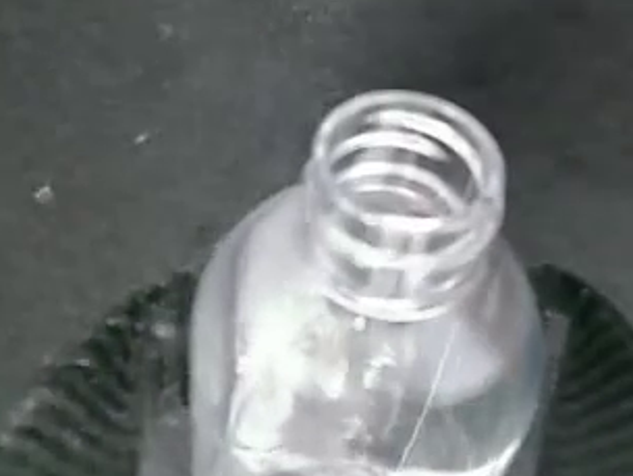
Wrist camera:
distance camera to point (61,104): 0.14 m
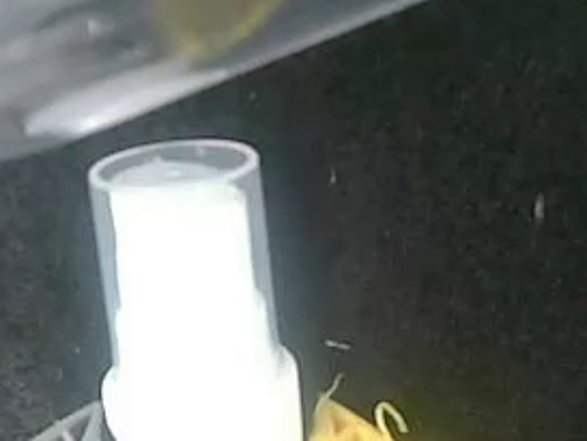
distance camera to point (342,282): 0.12 m
